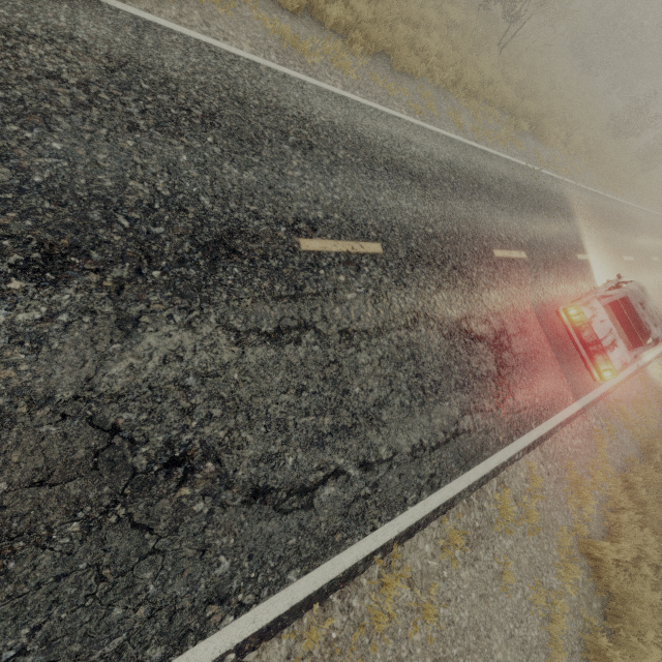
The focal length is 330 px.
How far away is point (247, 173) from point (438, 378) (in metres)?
3.93

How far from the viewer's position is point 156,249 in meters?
3.35

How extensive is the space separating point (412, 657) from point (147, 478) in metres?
3.42

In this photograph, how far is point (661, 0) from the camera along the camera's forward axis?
24.0m

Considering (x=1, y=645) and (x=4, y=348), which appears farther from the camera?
(x=4, y=348)

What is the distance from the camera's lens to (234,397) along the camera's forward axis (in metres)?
3.27

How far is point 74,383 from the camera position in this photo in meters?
2.64

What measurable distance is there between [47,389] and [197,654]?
2.34m

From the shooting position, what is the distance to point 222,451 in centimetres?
306

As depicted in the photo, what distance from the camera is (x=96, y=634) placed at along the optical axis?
7.49ft

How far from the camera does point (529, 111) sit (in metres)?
12.8

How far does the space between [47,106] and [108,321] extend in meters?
2.35

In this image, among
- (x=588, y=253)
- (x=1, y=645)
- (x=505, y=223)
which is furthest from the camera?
(x=588, y=253)

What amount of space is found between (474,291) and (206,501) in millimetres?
5609

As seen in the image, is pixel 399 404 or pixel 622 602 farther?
pixel 622 602

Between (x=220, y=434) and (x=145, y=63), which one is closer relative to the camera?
(x=220, y=434)

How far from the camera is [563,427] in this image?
6715 mm

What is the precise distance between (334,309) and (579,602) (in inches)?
240

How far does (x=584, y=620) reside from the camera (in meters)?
5.15

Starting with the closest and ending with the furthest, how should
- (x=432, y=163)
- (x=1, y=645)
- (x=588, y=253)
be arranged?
(x=1, y=645)
(x=432, y=163)
(x=588, y=253)

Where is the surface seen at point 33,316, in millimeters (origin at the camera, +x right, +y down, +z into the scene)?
(-2374, -120, 2643)

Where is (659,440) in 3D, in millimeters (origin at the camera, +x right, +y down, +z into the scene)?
(8147, 2707, 8211)
